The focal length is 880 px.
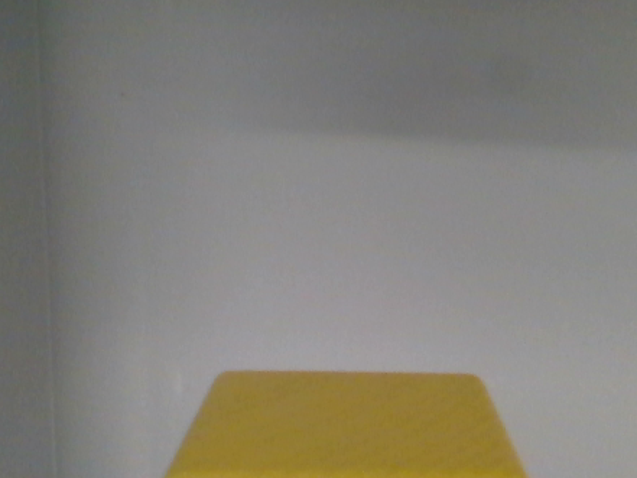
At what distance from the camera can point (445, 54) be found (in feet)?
0.919

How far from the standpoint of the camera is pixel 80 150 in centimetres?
28.5

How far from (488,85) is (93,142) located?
0.128 meters

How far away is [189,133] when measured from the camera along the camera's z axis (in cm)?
28.7

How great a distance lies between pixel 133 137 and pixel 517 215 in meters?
0.127

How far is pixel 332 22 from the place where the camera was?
11.03 inches

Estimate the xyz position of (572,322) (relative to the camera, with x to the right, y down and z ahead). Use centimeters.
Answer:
(8.4, 2.8, 29.0)

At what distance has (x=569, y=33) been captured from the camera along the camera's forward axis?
10.93 inches

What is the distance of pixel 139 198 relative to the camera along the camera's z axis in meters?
0.289

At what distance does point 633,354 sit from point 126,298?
16.8 centimetres

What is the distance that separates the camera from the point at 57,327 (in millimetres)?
290

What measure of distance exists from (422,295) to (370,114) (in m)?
0.062

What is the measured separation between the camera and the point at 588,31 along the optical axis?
0.277 meters

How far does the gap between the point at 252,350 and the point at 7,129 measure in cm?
10.3

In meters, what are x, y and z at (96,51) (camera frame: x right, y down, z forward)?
(-0.070, -0.059, 0.282)

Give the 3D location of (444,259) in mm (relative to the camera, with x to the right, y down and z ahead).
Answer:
(41, 7, 289)

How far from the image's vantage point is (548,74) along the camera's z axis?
0.280 m

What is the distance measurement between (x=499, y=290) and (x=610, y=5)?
97mm
